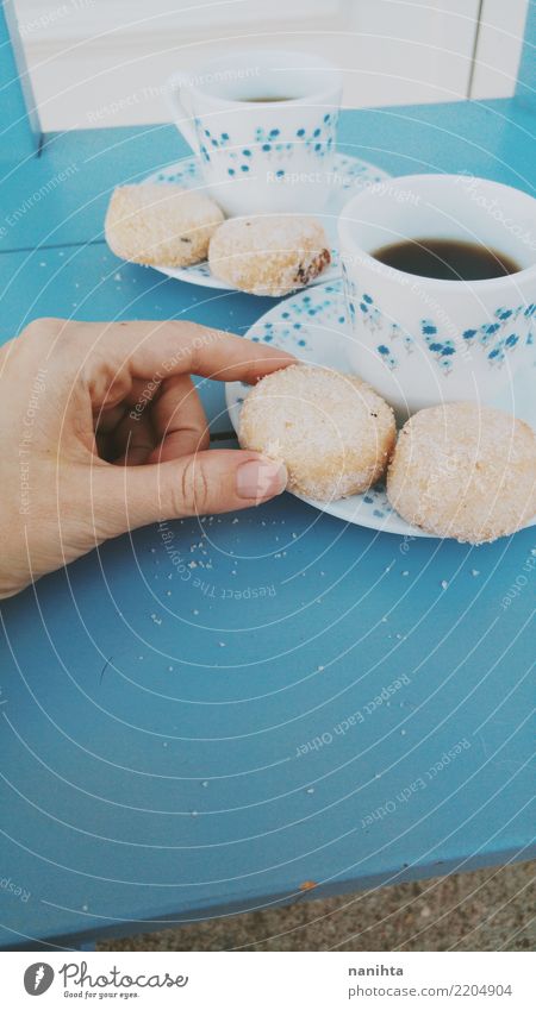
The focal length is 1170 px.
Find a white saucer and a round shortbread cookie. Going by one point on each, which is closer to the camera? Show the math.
White saucer: pixel (330, 213), depth ~ 56.7 cm
Round shortbread cookie: pixel (319, 430), depth ~ 41.4 cm
Comparison: 41.4 < 56.7
Answer: round shortbread cookie
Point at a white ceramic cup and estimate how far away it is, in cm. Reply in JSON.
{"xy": [261, 129], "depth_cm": 51.5}
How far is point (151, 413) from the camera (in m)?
0.46
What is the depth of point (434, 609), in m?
0.41
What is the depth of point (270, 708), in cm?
39.4
